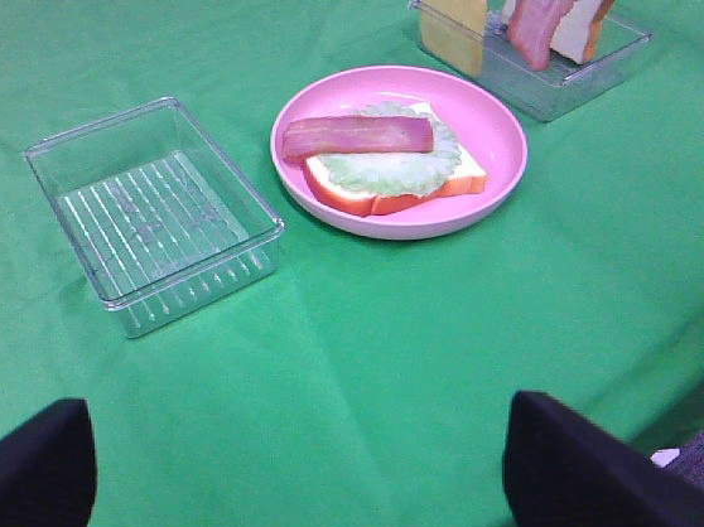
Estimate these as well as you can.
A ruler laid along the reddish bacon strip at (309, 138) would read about 12.5 cm.
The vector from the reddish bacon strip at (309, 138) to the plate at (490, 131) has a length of 15.9 cm.
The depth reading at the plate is 54.6 cm.
